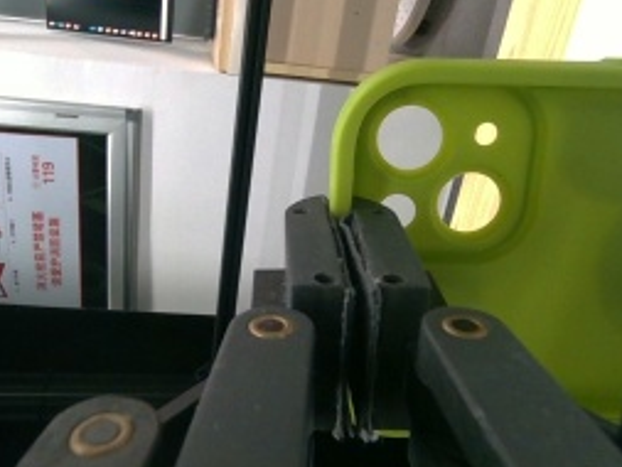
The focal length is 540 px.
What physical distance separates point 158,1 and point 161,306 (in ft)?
2.86

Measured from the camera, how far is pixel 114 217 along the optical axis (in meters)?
1.29

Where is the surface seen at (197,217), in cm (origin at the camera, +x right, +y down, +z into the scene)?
(-28.9, -4.1, 133.8)

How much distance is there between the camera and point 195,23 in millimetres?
1843

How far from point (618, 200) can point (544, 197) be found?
0.039ft

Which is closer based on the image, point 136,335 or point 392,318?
point 392,318

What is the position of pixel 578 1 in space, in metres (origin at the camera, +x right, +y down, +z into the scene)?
(0.137, -0.120, 0.276)

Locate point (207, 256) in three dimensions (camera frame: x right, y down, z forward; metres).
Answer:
(-0.273, 0.060, 1.390)

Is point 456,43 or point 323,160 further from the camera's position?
point 456,43

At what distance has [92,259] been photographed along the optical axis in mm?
1322

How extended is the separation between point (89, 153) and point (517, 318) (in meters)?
1.26

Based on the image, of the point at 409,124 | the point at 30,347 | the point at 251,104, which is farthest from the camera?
the point at 409,124

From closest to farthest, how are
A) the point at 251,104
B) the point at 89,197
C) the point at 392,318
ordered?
1. the point at 392,318
2. the point at 251,104
3. the point at 89,197

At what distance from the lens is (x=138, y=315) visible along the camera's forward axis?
3.909ft

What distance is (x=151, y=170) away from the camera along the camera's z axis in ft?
4.15

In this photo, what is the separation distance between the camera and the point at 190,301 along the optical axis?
143.5 cm

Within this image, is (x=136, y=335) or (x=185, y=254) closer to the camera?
(x=136, y=335)

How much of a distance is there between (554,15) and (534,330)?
0.878 ft

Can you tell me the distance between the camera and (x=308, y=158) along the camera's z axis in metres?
1.35

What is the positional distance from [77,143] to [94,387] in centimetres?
55.3

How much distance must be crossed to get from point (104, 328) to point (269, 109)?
0.64 m

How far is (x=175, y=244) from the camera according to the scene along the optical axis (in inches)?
53.50

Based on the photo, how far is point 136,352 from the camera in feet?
3.98
